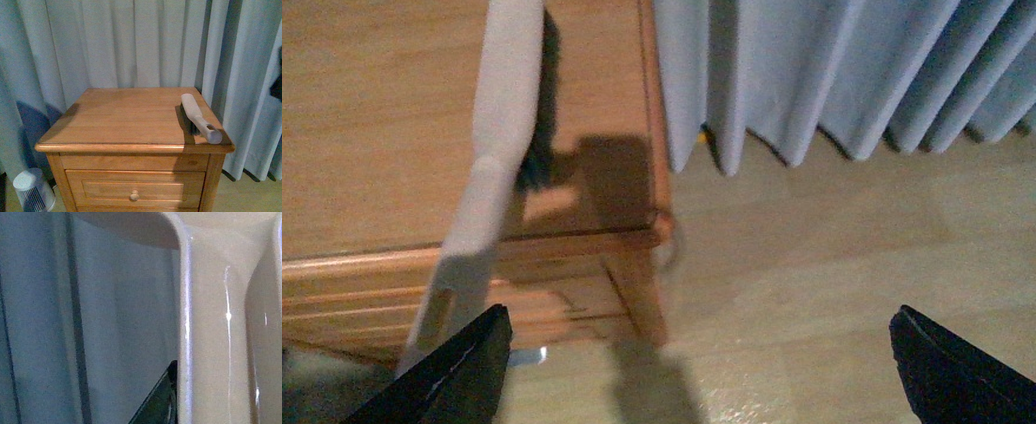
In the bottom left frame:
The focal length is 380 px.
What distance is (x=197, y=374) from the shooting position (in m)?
0.09

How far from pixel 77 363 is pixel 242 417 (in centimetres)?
66.1

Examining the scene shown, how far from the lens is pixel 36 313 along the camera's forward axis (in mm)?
706

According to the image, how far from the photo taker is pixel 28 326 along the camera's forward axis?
2.322ft

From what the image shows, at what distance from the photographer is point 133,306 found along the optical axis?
0.71 m

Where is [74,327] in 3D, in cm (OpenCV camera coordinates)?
(-11.9, 1.6, 72.0)

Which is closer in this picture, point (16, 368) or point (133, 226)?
point (133, 226)

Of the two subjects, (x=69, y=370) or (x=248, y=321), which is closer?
(x=248, y=321)

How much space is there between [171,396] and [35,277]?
0.64m

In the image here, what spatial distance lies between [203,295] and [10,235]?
63.7 centimetres

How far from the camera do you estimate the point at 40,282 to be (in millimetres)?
698

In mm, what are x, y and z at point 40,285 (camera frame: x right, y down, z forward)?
(-175, -60, 699)

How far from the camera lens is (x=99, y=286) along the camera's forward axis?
69.7 centimetres

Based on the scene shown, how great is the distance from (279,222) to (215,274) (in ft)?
0.08

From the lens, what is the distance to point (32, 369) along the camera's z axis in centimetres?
72.1

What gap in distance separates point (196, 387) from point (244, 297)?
0.099ft

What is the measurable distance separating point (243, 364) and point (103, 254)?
61.6 centimetres

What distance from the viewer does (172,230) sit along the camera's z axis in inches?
4.03

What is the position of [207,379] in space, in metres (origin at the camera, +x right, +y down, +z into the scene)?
(0.016, 0.015, 0.090)

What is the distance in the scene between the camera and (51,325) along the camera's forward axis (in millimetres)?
713
